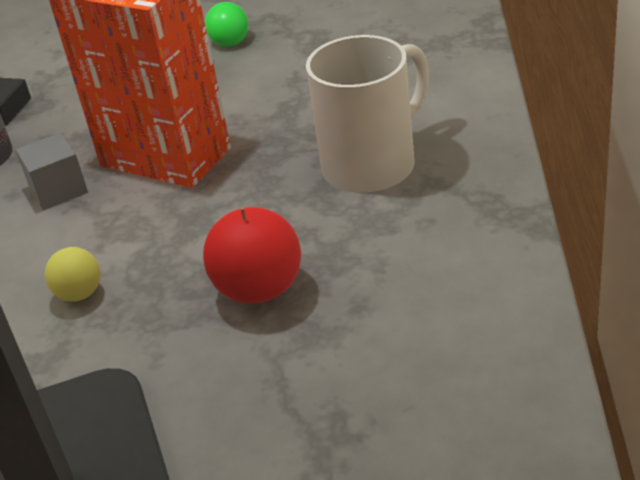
**Question:** What's the camera depth reading for the mug at pixel <366, 112>? Answer in inches. A rough figure will do.
**Answer:** ~32 inches

**Question:** I'm wondering how far the cube at pixel <52, 171> is from the ball at pixel <72, 274>. Answer in inches. A rough figure will do.
**Answer:** ~5 inches

**Question:** What is the depth value of the cube at pixel <52, 171>? Answer in inches. A rough figure will do.
**Answer:** ~34 inches

**Question:** Report the depth value at the ball at pixel <72, 274>. Answer in inches. A rough figure will do.
**Answer:** ~30 inches

**Question:** Is it the spot at <185, 188> or the spot at <558, 445> that's closer to the camera?
**Answer:** the spot at <558, 445>

**Question:** In this picture, how far from the camera is the spot at <378, 99>? Answer in inches. A rough figure will do.
**Answer:** ~31 inches

